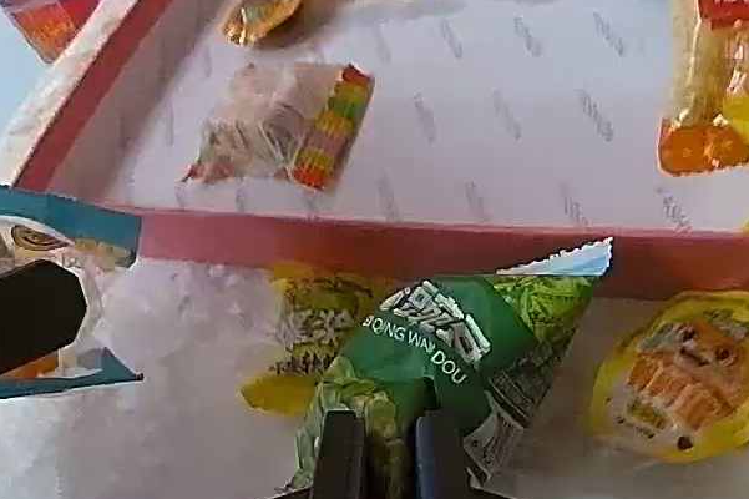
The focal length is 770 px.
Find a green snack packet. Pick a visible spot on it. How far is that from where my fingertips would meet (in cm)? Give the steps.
Where the fingertips would meet: at (400, 447), depth ≈ 12.9 cm
Green snack packet: at (472, 347), depth ≈ 12.2 cm
Ahead = object depth - fingertip depth = 12.2 - 12.9 = -0.7 cm
Right of the fingertips ≈ 1.1 cm
Down from the fingertips ≈ -1.9 cm
Total distance = √(ahead² + right² + down²) = √((-0.7)² + 1.1² + (-1.9)²) = 2.3 cm
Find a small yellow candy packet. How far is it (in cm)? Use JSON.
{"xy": [708, 369], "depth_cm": 13.8}
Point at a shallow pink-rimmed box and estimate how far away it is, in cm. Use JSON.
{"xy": [521, 76], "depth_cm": 22.7}
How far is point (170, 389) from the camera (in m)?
0.207
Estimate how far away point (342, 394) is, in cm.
11.9
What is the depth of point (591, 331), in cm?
16.9
